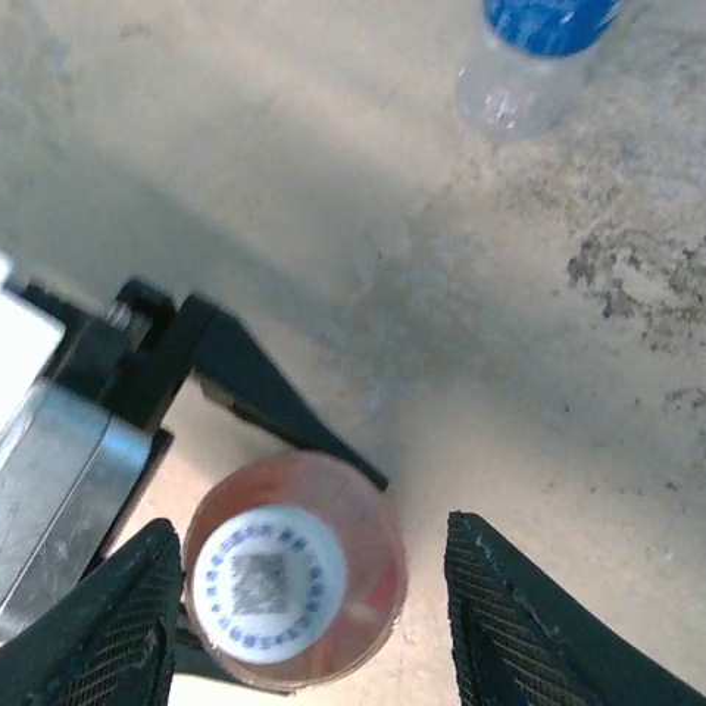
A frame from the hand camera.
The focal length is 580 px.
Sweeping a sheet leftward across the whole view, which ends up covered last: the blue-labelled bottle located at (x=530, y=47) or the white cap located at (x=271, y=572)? the white cap
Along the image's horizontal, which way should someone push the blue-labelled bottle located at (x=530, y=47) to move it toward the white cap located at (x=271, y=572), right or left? left
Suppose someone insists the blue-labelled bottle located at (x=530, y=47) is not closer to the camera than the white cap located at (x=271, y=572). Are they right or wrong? right
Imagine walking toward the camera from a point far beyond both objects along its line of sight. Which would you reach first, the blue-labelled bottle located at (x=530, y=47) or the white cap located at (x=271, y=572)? the blue-labelled bottle
